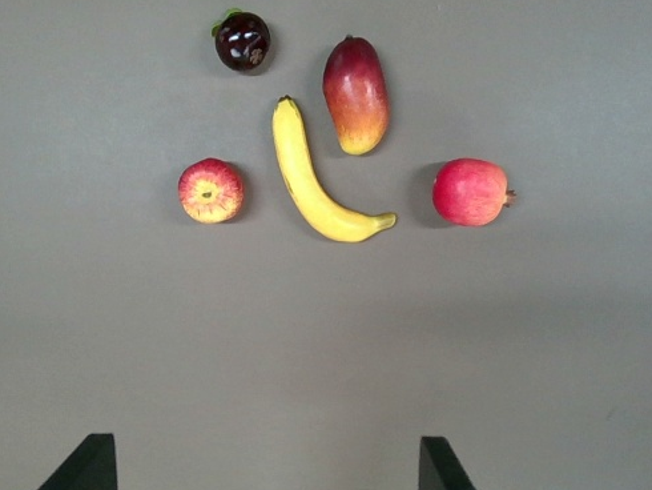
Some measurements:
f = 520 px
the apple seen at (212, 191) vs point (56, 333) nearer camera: The apple seen at (212, 191).
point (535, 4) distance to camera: 59.0 cm.
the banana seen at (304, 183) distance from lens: 58.4 cm.
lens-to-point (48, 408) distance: 66.7 cm.
